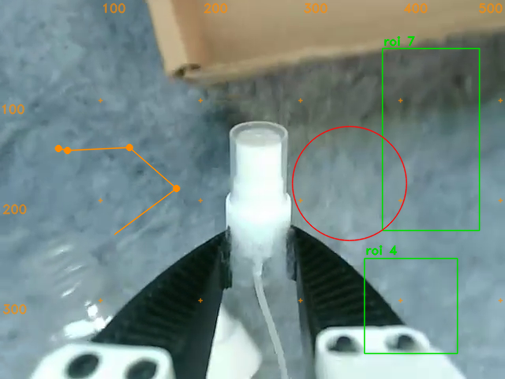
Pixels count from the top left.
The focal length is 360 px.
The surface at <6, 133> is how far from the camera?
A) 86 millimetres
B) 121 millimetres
B) 121 millimetres
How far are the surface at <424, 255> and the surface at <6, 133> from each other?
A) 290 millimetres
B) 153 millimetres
B) 153 millimetres
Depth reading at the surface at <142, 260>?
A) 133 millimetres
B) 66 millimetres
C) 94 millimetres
A) 133 millimetres
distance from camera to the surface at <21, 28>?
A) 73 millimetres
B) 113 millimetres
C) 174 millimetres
B) 113 millimetres
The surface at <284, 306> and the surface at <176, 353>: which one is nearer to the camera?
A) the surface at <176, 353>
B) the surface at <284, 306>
A) the surface at <176, 353>
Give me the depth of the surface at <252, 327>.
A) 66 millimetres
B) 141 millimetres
B) 141 millimetres
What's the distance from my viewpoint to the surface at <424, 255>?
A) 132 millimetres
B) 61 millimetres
A) 132 millimetres
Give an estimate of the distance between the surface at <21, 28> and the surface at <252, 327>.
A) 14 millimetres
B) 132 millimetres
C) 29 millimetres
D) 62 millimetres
B) 132 millimetres
